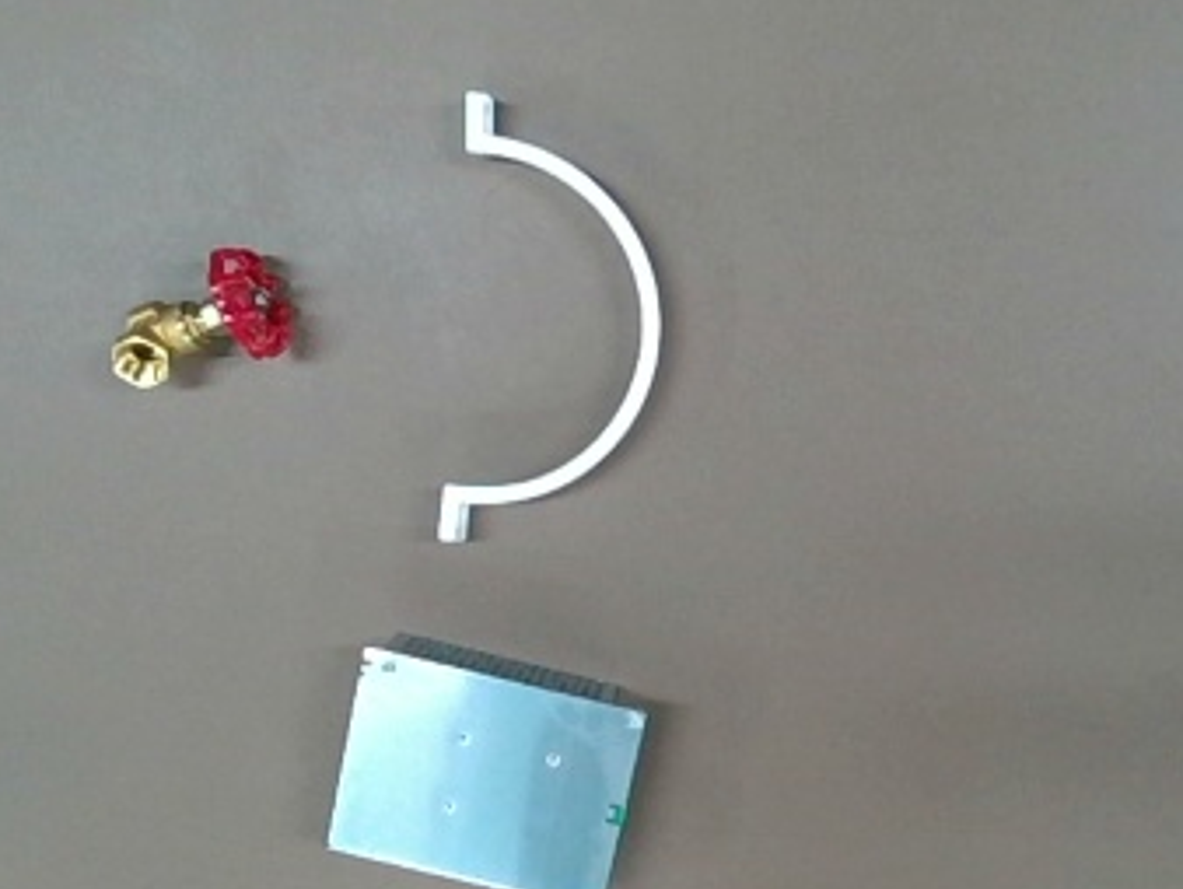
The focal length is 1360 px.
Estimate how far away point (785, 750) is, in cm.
64.3
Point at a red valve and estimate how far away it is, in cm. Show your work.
Pixel: (243, 281)
Opposite edges: (252, 253), (252, 355)
Size in the image = 355 − 253 = 102 px
Real size ≈ 4.7 cm
Distance = focal length × real size ÷ size in the image = 1360 × 4.7 ÷ 102 = 62.7 cm
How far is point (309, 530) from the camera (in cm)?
63.8
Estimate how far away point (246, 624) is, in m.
0.645
